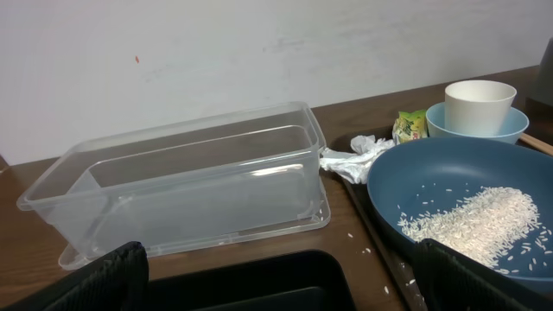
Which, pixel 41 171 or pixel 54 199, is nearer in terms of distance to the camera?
pixel 54 199

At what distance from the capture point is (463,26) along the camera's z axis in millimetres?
580

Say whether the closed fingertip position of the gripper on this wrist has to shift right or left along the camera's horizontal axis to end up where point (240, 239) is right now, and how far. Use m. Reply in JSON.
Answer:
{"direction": "left", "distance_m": 0.042}

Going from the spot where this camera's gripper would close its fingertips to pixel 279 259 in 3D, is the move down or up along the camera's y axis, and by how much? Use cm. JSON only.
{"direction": "down", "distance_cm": 5.8}

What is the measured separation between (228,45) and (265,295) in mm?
450

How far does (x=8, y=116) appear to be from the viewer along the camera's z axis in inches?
21.87

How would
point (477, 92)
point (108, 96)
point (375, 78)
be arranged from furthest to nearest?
point (375, 78), point (108, 96), point (477, 92)

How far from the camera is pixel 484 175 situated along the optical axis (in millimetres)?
327

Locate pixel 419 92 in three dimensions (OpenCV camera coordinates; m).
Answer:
(0.306, -0.137, 0.605)

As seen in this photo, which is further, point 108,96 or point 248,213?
point 108,96

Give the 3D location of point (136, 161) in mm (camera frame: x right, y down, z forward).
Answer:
(-202, 8, 400)

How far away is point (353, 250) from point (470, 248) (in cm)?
10.5

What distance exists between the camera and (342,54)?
0.575m

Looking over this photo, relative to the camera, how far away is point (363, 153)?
15.06 inches

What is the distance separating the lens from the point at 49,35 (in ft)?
1.637

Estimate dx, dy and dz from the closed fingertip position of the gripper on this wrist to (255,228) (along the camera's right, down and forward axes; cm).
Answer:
(-2.6, 5.2, 23.8)

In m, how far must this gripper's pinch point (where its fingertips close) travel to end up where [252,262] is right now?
0.165

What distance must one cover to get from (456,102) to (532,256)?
186mm

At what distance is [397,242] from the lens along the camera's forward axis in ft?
0.856

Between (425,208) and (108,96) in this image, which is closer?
(425,208)

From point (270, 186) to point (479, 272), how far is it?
24.0cm

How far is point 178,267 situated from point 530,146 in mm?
478

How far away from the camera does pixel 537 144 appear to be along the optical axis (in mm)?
374

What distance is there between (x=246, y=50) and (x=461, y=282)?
1.794ft

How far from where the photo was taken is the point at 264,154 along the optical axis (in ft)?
1.394

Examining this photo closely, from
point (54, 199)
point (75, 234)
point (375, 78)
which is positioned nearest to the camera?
point (54, 199)

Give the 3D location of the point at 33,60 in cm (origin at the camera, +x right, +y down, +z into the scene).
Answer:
(-45.3, -17.8, 51.4)
